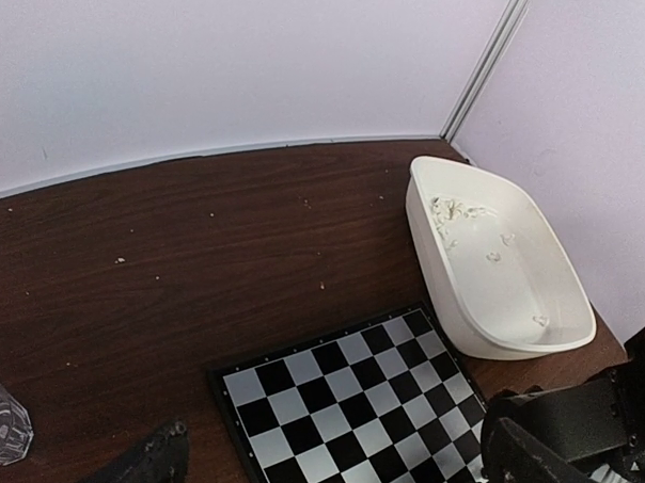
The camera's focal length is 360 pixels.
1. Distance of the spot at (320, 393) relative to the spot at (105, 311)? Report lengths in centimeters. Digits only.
24.8
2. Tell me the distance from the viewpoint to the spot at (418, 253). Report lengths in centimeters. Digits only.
50.5
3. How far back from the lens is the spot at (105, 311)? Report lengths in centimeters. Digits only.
34.0
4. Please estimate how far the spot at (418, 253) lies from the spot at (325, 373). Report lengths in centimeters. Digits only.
23.8
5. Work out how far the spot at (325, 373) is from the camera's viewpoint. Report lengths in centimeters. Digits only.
34.8
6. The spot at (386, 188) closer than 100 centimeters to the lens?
yes
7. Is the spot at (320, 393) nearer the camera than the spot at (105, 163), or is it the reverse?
spot at (320, 393)
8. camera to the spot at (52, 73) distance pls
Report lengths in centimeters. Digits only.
34.8
